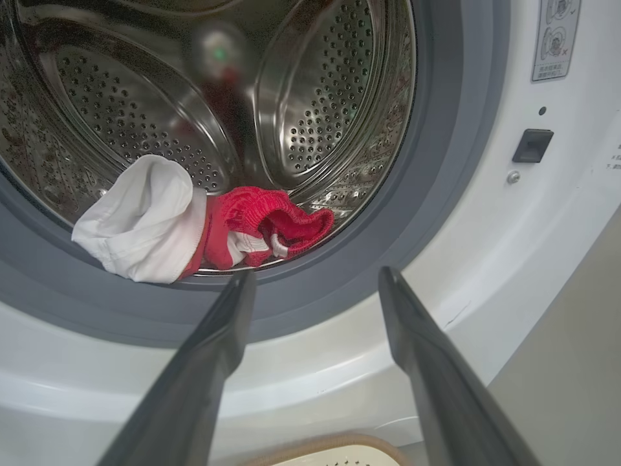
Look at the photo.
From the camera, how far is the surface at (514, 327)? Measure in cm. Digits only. 29
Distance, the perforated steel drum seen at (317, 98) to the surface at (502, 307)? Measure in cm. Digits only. 37
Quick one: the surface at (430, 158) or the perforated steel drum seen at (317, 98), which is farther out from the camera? perforated steel drum seen at (317, 98)
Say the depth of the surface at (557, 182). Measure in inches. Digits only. 8
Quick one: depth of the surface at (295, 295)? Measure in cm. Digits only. 25
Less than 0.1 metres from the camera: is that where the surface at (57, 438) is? nope
